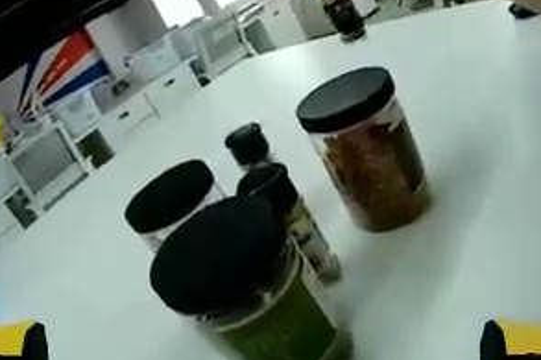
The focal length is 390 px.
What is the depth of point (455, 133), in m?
0.39
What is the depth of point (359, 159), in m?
0.30
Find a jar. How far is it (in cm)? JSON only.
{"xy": [353, 117], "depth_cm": 28.3}
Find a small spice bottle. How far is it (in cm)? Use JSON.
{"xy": [268, 181], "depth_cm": 27.6}
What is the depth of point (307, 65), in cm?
93.0
